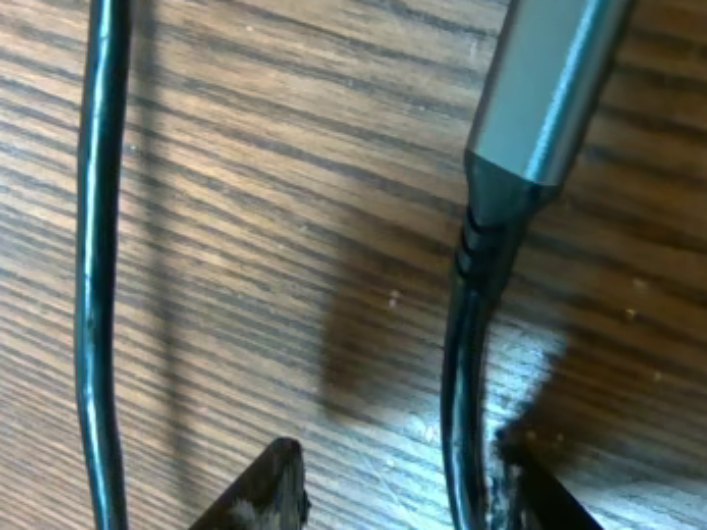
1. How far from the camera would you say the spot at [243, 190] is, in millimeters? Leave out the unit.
92
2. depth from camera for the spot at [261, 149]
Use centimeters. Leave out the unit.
8.7
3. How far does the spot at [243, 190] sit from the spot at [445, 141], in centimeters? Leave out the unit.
3.0
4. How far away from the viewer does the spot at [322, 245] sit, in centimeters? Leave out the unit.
9.0
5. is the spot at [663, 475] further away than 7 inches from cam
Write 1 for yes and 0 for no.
0
